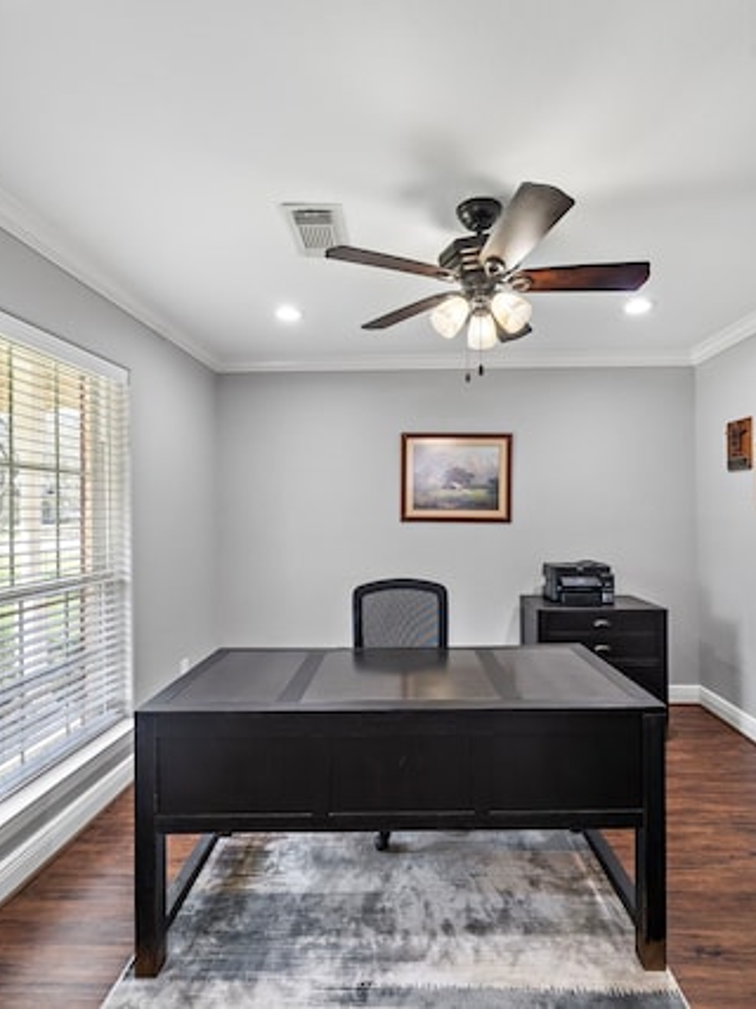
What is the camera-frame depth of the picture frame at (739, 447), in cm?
366.2
